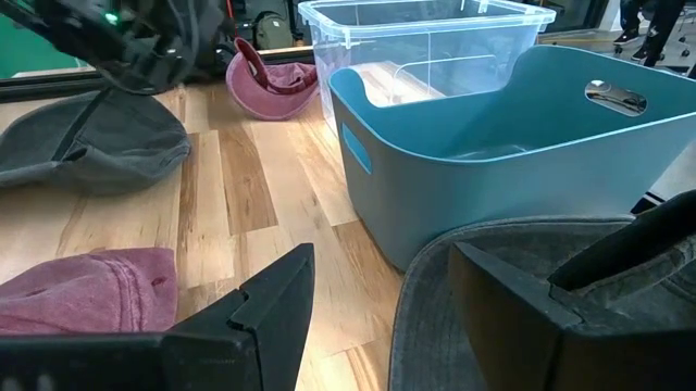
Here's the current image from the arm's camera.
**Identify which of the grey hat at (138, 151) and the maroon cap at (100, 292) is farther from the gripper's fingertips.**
The grey hat.

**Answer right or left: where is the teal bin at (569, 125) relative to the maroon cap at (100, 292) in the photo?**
Right.

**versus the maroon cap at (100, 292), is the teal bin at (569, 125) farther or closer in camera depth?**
Farther.

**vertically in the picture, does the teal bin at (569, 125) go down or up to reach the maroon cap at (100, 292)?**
Down.

